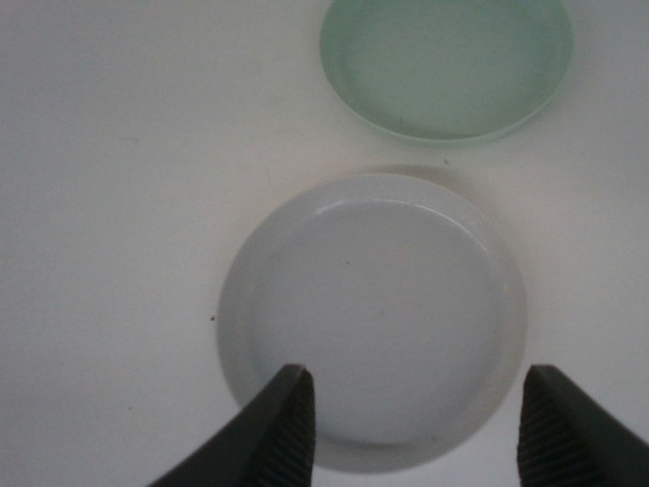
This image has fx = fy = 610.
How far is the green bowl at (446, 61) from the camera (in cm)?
43.6
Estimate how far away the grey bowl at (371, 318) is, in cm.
37.7
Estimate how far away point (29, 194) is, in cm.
43.3
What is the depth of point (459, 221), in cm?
39.3
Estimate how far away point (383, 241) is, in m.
0.398
